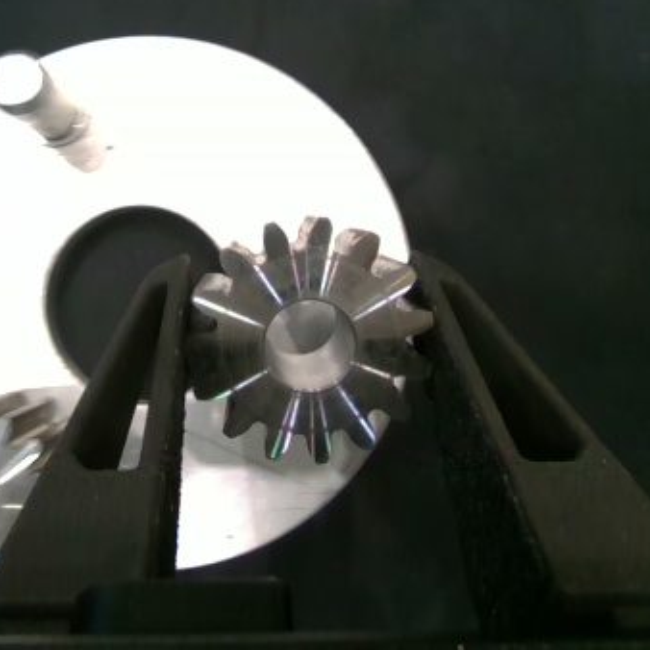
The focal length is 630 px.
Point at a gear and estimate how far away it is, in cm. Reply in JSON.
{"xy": [320, 372], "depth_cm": 10.3}
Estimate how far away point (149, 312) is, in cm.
10.3
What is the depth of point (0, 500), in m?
0.128
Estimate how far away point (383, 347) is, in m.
0.102
